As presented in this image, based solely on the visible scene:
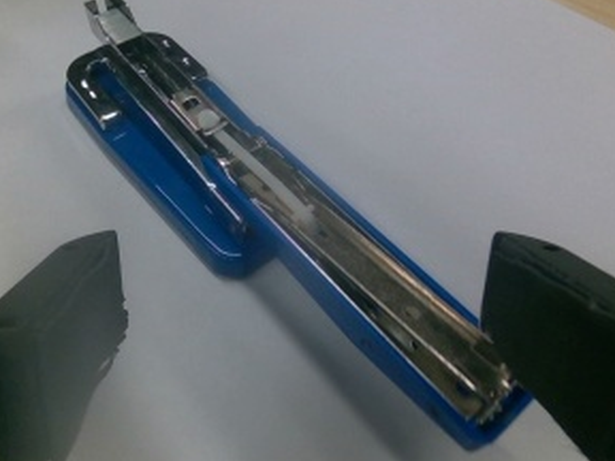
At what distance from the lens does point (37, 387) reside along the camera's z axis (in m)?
0.060

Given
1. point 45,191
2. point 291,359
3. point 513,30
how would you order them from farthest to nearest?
point 513,30 → point 45,191 → point 291,359

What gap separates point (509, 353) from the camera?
101 millimetres

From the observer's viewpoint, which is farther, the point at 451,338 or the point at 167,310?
the point at 167,310

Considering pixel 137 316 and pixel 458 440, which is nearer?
pixel 458 440

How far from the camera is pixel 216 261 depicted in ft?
0.512

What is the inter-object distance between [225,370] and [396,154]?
115 millimetres

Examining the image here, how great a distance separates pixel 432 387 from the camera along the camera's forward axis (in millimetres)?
112

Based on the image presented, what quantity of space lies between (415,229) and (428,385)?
0.255 feet

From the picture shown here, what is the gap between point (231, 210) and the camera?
15.5cm

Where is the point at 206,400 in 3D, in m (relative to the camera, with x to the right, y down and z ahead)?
(-0.031, 0.051, 0.138)

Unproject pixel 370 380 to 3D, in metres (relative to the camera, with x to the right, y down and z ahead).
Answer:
(0.019, 0.046, 0.146)

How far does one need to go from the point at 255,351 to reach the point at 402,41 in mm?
184

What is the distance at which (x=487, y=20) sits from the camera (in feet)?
0.873

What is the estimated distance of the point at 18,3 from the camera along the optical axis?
0.820 ft

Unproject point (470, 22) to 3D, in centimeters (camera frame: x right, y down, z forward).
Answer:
(8.9, -11.5, 26.3)

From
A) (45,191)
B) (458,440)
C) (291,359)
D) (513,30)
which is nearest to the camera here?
(458,440)

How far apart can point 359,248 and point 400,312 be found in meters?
0.021

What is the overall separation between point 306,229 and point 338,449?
6.3 centimetres

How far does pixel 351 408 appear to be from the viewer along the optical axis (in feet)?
0.461

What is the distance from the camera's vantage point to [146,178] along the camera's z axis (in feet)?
0.562

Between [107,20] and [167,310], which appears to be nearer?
[167,310]

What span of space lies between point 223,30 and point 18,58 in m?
0.107
